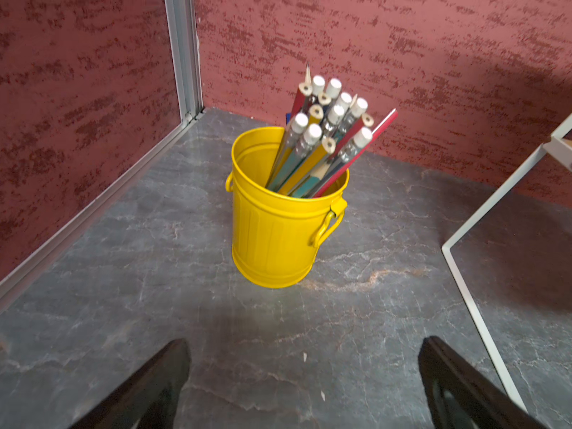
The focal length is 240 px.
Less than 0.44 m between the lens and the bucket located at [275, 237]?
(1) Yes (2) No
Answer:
1
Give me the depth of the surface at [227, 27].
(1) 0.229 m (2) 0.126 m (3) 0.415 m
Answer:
3
